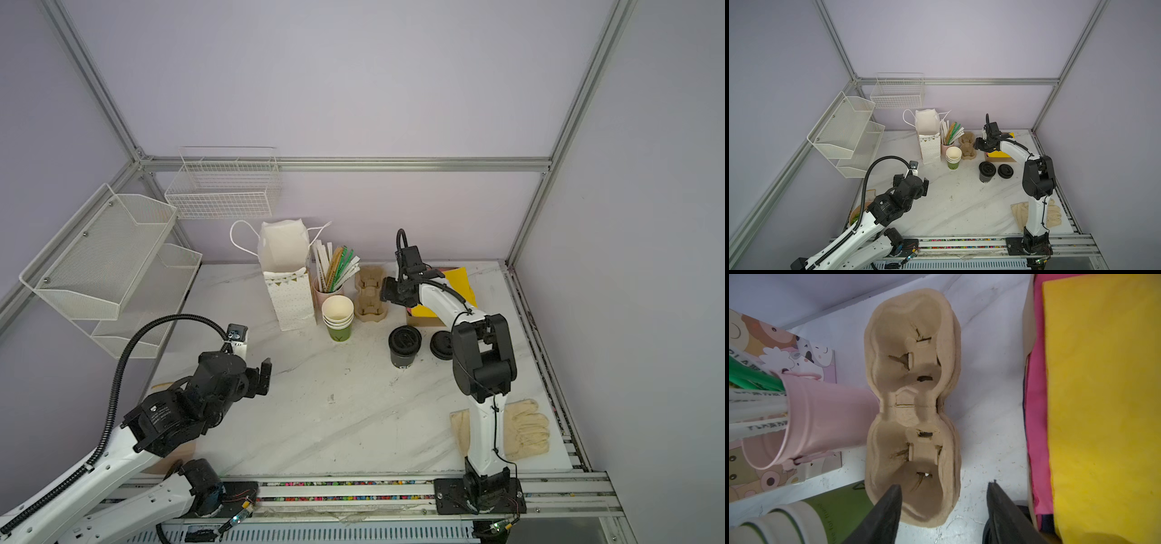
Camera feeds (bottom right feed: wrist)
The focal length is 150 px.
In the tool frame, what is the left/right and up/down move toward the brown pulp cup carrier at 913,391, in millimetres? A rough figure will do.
left 26, then up 31
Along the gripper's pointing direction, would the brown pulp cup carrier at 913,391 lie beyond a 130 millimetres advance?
no
